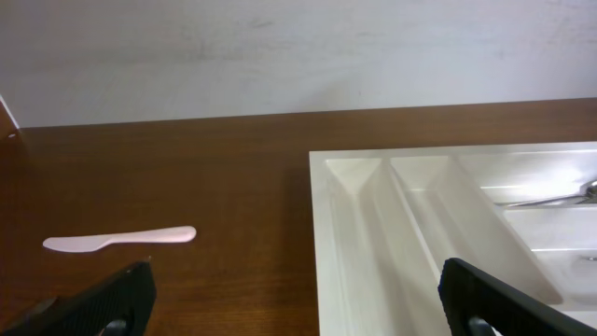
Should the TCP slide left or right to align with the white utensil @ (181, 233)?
Left, judging by the image.
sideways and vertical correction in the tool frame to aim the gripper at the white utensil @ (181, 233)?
Move 133 millimetres to the left and 143 millimetres down.
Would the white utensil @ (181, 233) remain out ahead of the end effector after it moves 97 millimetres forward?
yes
